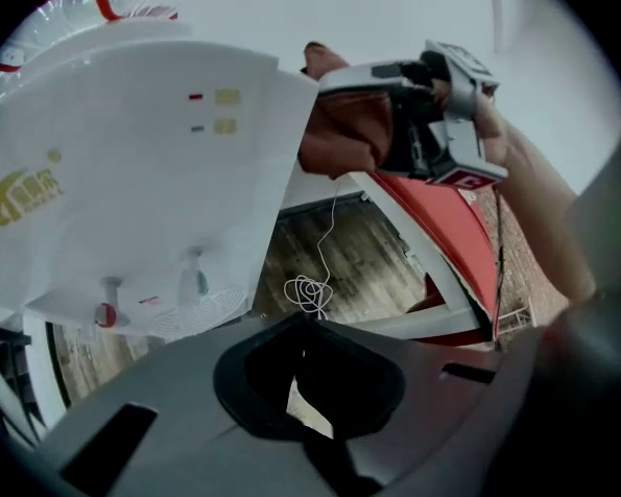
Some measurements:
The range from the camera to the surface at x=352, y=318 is 0.894 m.
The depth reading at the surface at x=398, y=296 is 1.091 m.
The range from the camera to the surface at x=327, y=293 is 0.919 m.
